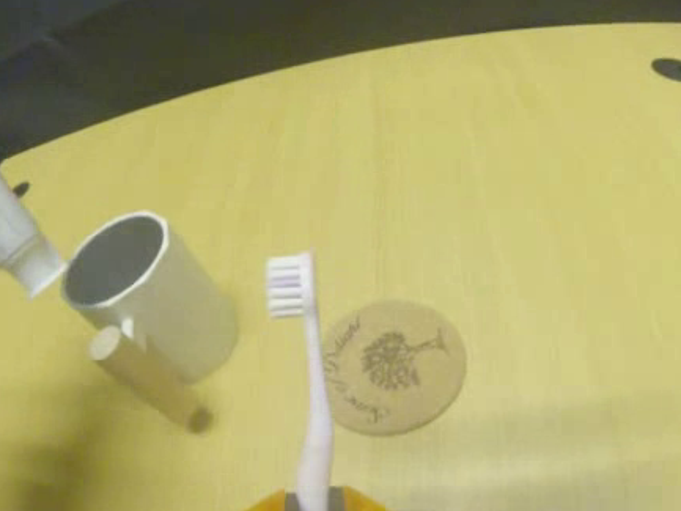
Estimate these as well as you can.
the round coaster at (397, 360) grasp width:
7.9 centimetres
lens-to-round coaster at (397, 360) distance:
27.5 centimetres
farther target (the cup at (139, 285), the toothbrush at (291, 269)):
the cup
